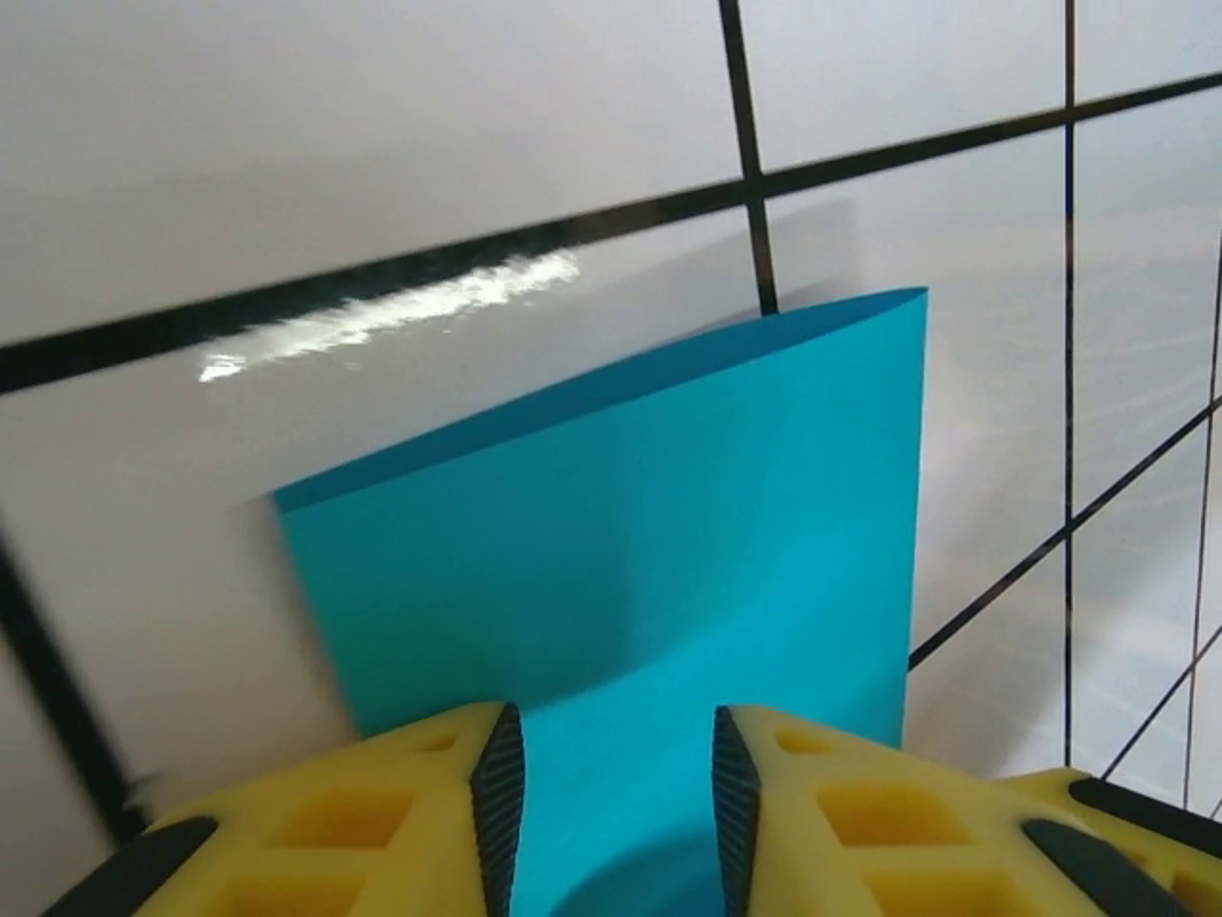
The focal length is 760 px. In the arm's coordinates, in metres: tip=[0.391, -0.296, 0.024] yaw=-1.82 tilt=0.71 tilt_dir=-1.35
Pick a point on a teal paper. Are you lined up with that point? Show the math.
Teal paper: pixel (659, 539)
Spot straight below the gripper: (576, 710)
Offset right in the picture ≈ 0.012 m
Offset up in the picture ≈ 0.023 m
Picture right, in the arm's axes = (cos(yaw), sin(yaw)) = (cos(-1.82), sin(-1.82)) = (-0.247, -0.969)
Picture up, in the arm's axes = (-sin(yaw), cos(yaw)) = (0.969, -0.247)
Move = offset right × picture right + offset up × picture up = 0.012 × (-0.247, -0.969) + 0.023 × (0.969, -0.247) = (0.019, -0.017) m
Goal = tip + move = (0.391, -0.296) + (0.019, -0.017) = (0.410, -0.313) m
Length of the move = √(0.019² + (-0.017)²) = 0.025 m
Lined up (within 0.02 m)? 0.025 ≥ 0.02, so no
